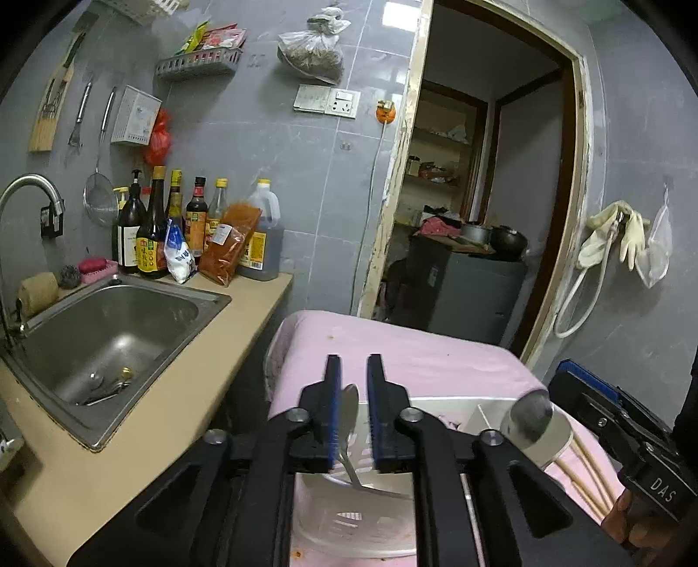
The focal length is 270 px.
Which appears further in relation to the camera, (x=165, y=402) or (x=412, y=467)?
(x=165, y=402)

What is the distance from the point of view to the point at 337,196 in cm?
68.0

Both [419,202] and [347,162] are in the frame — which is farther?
[419,202]

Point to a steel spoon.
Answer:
[350,405]

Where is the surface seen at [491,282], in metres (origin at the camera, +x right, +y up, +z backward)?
(0.676, 0.059, -1.163)

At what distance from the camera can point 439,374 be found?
396mm

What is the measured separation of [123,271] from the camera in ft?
1.623

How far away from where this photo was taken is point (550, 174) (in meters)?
0.986

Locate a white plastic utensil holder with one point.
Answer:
(349, 524)

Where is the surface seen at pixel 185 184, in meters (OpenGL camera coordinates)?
(-0.490, 0.327, -0.636)

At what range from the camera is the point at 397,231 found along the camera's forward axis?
2003mm

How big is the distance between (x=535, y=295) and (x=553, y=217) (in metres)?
0.331

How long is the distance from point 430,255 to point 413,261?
8.30 inches

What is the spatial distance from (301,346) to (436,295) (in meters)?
0.900

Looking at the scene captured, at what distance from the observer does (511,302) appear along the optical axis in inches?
47.99

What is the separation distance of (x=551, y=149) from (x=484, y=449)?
5.148 feet

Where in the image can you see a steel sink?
(109, 331)

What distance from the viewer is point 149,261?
1.607ft

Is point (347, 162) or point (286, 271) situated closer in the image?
point (347, 162)

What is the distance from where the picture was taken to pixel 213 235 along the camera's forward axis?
0.592m
